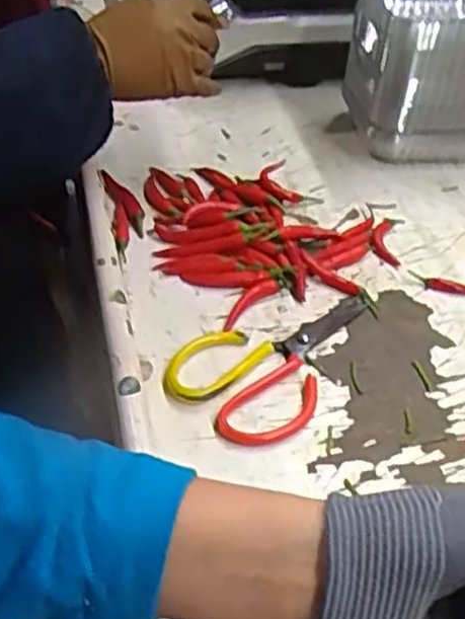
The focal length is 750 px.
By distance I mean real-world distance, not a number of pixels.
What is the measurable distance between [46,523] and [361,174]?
536 millimetres

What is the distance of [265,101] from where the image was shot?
0.853 m

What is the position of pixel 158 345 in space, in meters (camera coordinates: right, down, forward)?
(-0.053, 0.026, 0.543)

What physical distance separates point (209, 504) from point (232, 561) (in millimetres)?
25

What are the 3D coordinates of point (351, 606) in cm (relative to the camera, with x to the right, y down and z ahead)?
(4.4, 11.0, 27.5)

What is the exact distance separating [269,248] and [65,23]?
23.1 centimetres

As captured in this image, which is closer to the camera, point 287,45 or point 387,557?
point 387,557

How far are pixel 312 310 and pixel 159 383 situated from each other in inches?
5.54

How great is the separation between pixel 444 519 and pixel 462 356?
302 mm

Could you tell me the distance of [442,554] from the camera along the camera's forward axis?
27.0cm

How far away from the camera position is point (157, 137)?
0.795 meters

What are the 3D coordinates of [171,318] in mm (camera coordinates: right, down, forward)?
(-46, 7, 570)

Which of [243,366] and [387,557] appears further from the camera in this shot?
[243,366]

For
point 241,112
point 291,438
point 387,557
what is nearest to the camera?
point 387,557

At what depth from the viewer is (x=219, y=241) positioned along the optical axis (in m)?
0.620

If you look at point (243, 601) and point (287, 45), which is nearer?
point (243, 601)

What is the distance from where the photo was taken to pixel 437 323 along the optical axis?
0.587m

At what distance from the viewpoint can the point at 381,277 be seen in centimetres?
62.5

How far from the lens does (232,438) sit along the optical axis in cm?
48.5

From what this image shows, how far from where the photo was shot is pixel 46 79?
1.824 ft

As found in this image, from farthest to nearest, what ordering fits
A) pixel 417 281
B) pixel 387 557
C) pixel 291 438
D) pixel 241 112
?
pixel 241 112 → pixel 417 281 → pixel 291 438 → pixel 387 557

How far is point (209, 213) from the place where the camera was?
0.641m

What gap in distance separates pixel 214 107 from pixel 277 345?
1.223ft
